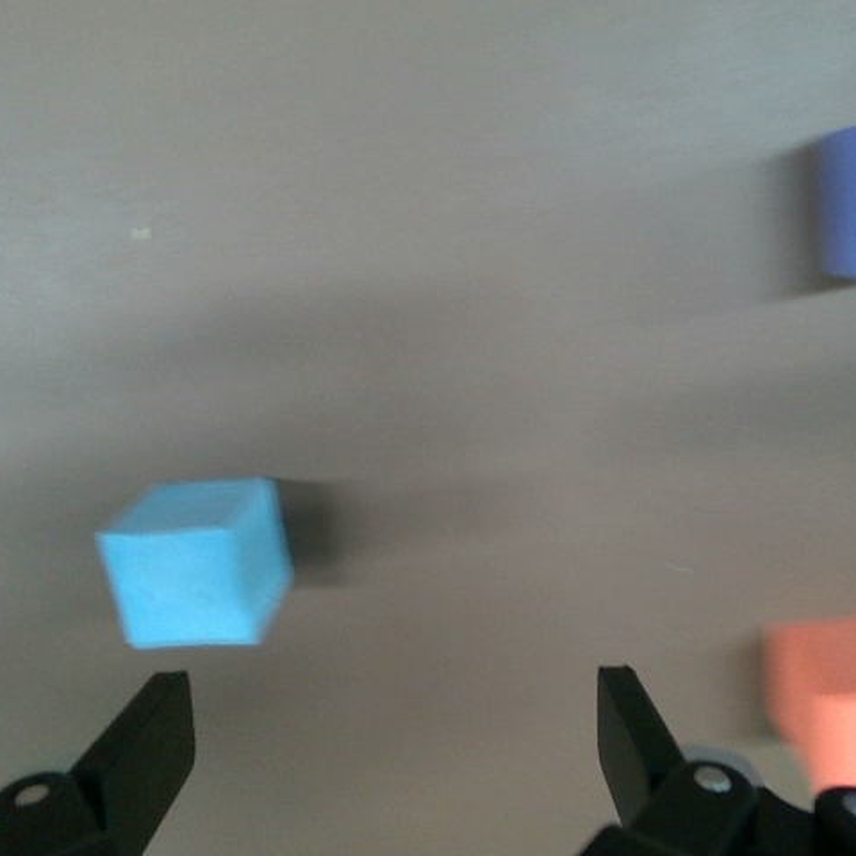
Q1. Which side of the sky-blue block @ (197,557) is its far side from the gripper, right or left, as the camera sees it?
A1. Left.

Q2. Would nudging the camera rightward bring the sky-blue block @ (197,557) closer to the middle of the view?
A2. No.

